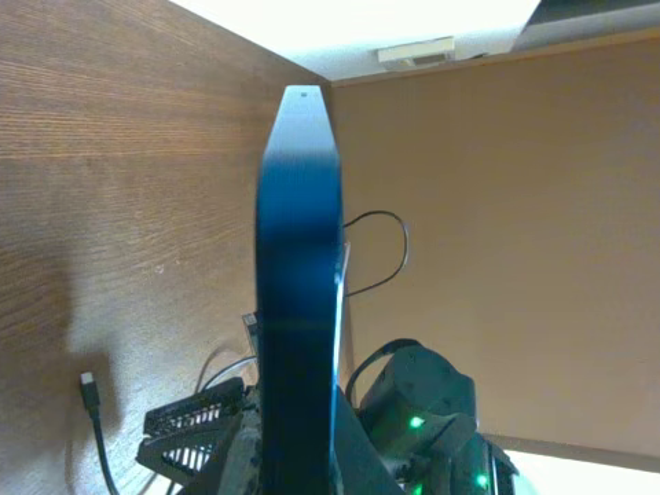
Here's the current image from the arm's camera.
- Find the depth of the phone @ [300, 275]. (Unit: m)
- The camera is 0.056 m from the phone @ [300, 275].
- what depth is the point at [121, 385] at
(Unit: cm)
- Maybe 34.8 cm.
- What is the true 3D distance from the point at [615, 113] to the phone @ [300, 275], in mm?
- Looks like 978 mm.
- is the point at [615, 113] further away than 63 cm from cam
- Yes
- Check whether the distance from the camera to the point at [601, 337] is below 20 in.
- No
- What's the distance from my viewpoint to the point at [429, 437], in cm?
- 30.8 cm, roughly.
